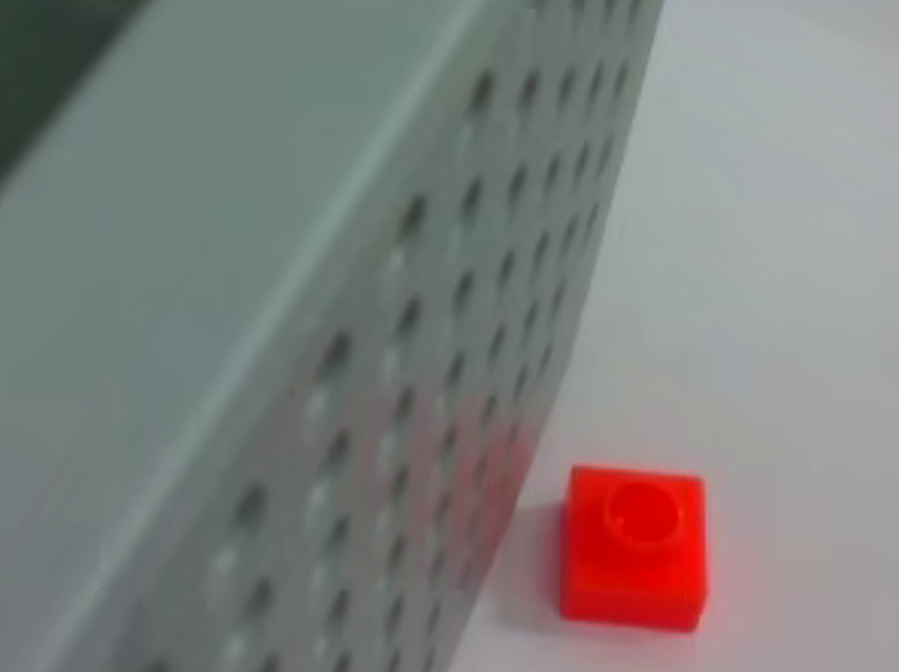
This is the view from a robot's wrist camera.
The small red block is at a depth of 21.3 cm.
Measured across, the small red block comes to 1.7 cm.
